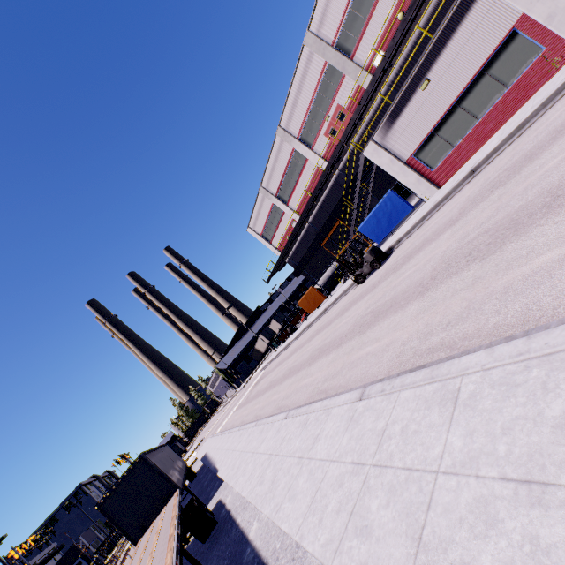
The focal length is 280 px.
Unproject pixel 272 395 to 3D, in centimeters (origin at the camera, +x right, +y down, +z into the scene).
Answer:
(-65, 724, 1817)

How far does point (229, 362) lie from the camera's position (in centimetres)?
6819

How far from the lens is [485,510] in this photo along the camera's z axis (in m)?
2.28

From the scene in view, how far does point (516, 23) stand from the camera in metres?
11.2

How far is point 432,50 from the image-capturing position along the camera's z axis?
13.0 metres

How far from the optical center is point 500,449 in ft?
8.28

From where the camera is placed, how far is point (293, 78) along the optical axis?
81.9 feet

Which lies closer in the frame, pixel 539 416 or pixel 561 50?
pixel 539 416

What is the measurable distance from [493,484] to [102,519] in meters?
96.6

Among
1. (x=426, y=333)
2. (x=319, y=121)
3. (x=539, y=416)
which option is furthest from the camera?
(x=319, y=121)

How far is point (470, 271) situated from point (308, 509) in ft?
18.3

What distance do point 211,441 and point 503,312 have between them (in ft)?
107

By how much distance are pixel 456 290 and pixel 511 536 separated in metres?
4.84

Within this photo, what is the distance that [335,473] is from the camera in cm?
462

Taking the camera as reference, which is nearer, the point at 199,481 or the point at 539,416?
the point at 539,416

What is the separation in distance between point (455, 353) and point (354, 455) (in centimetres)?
228

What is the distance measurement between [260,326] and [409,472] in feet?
239

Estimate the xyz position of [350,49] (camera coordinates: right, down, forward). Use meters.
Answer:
(5.15, -17.76, 21.56)

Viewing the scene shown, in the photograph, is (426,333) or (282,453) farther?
(282,453)

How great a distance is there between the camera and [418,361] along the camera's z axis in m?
5.41

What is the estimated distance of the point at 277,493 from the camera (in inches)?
237

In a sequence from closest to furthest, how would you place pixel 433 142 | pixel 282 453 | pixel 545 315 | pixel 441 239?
pixel 545 315
pixel 282 453
pixel 441 239
pixel 433 142

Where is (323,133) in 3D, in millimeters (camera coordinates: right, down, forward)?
(3885, -14077, 26734)
